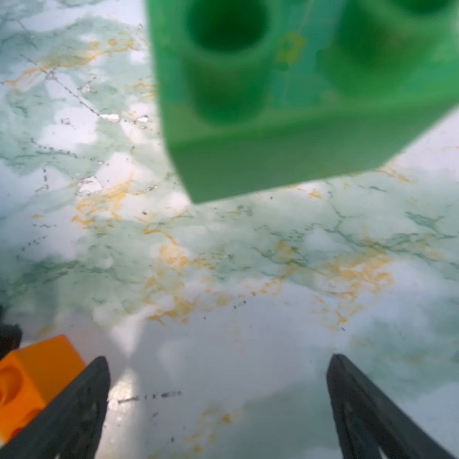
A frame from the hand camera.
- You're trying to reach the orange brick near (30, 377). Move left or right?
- For the orange brick near (30, 377), it's left.
